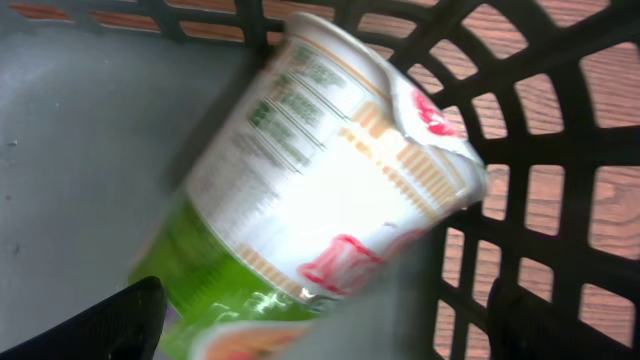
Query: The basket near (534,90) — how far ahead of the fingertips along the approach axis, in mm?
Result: approximately 138 mm
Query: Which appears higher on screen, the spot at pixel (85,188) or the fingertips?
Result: the spot at pixel (85,188)
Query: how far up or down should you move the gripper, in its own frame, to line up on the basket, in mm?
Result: up 34 mm
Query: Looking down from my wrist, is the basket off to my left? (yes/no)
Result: no
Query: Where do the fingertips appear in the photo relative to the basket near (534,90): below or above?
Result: below
